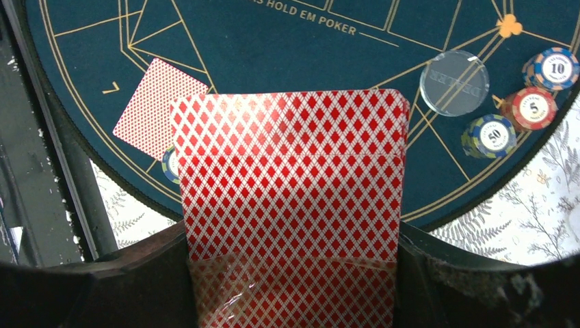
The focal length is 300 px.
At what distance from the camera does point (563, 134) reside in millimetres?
293

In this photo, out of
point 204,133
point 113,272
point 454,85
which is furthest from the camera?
point 454,85

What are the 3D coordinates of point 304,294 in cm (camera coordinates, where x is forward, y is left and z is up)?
(8.9, -0.4, -3.8)

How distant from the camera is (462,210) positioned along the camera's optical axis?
0.289 m

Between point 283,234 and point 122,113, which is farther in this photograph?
point 122,113

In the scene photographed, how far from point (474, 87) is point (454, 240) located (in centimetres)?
15.0

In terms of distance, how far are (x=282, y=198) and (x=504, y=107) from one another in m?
0.298

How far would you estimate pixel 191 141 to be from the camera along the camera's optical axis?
8.4cm

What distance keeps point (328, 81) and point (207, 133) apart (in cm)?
23.0

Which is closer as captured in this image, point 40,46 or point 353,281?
point 353,281

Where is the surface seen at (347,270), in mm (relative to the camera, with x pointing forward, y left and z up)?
(86, -16, -30)

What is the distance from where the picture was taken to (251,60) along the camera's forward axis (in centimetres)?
29.4

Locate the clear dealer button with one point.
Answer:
(454, 83)

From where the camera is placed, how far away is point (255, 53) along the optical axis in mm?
294

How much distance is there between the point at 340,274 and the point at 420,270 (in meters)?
0.024

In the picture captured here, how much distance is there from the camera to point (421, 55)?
292mm

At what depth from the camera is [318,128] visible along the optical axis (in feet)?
0.267

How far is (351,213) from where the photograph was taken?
84 mm
